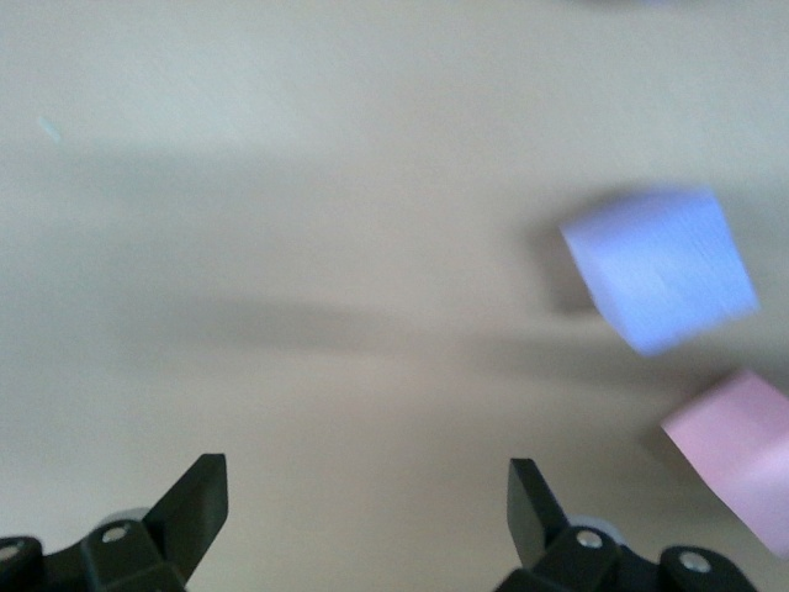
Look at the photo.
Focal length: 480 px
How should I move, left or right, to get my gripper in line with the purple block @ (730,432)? right
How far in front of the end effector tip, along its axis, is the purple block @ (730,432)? approximately 109 mm
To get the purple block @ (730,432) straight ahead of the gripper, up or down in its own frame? down
